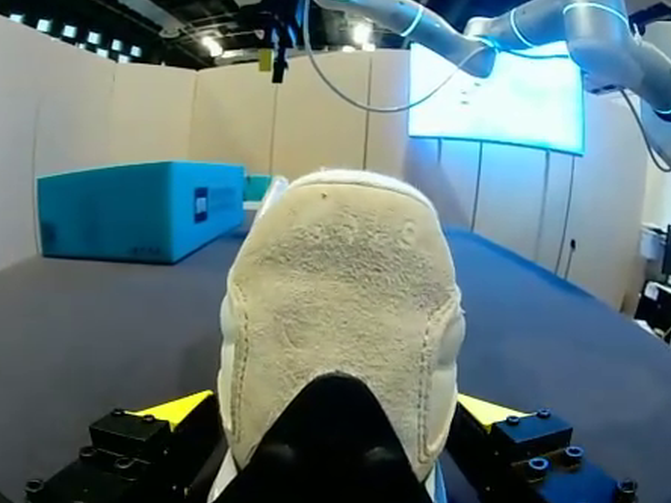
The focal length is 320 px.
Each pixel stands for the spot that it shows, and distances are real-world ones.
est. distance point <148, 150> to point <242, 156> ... 0.82 metres
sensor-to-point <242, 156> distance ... 2.43 metres
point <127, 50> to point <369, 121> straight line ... 4.35 metres
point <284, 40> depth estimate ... 0.48 metres
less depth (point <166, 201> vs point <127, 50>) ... point <166, 201>
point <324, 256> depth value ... 0.06 metres
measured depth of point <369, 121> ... 2.14 metres
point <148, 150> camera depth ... 2.24 metres
